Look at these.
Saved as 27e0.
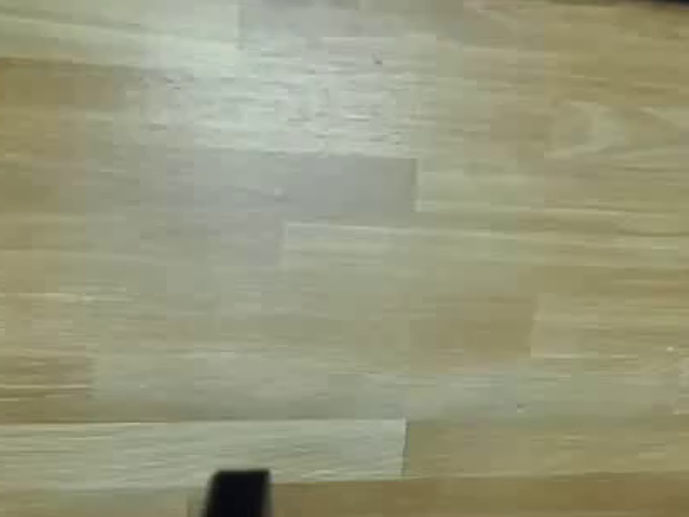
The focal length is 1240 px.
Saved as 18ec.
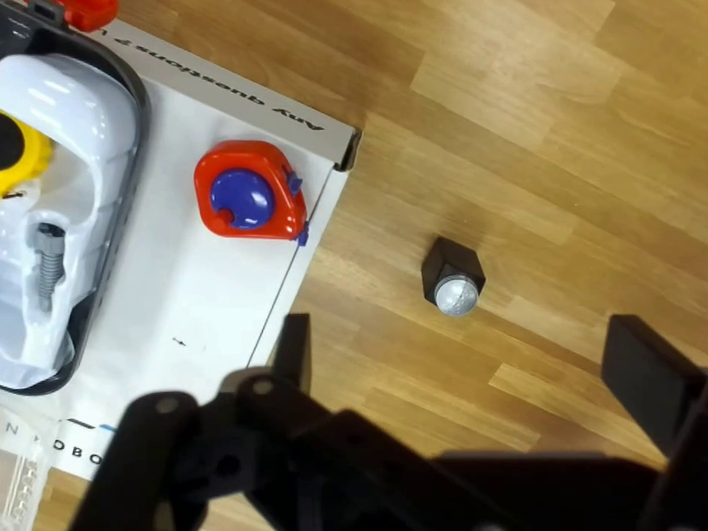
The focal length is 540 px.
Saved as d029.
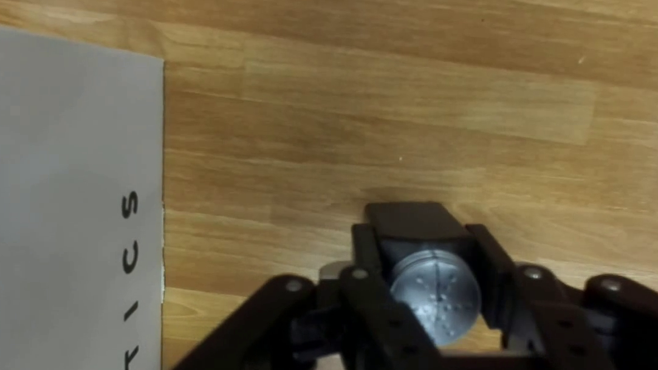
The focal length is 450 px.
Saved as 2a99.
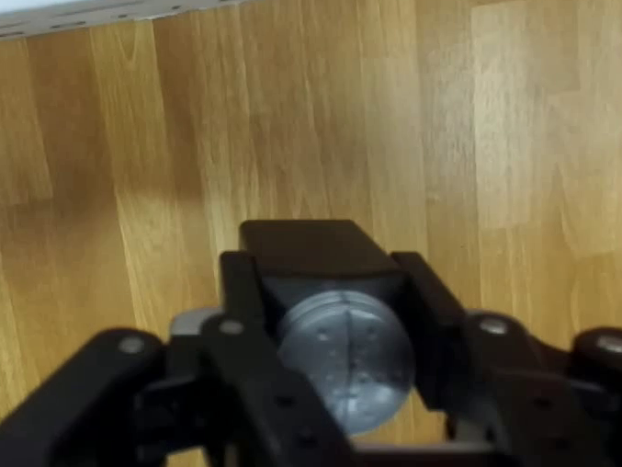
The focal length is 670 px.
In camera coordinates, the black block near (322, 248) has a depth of 175 mm.
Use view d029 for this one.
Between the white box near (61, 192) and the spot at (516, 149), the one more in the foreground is the white box near (61, 192).
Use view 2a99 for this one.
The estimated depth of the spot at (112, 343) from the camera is 114 mm.
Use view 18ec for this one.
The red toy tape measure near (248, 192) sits 288 mm from the camera.
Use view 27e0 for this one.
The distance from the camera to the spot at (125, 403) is 484 mm.
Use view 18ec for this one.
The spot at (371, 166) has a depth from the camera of 424 mm.
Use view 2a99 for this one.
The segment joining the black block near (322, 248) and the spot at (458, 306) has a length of 41 mm.
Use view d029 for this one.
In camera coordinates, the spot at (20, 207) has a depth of 107 mm.
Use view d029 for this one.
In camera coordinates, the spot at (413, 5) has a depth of 184 mm.
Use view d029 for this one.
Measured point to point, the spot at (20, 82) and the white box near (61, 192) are 32 mm apart.
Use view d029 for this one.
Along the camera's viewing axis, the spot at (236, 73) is 191 mm out.
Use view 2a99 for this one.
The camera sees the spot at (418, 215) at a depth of 337 mm.
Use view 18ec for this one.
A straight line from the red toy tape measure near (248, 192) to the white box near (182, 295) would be 110 mm long.
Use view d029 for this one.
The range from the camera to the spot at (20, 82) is 104 mm.
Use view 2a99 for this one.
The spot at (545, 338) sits 376 mm from the camera.
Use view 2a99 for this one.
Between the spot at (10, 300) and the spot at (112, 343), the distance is 194 mm.
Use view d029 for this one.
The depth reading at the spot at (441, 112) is 193 mm.
